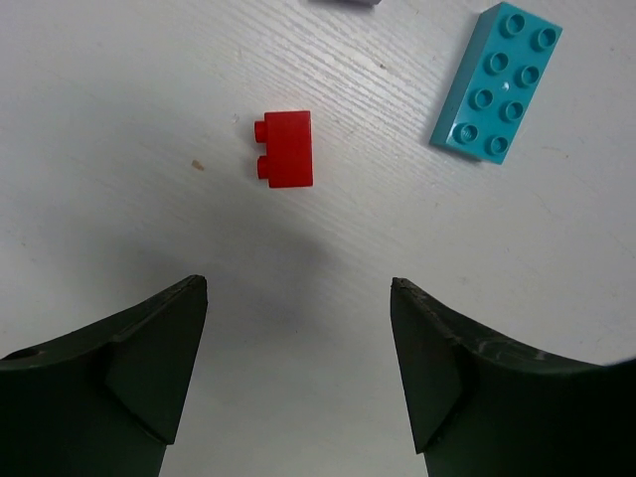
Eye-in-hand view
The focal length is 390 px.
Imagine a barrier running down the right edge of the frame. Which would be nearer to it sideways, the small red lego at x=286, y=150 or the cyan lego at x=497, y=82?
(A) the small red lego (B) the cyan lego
(B) the cyan lego
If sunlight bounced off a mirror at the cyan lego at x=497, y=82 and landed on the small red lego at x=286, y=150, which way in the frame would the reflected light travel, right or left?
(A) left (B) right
(A) left
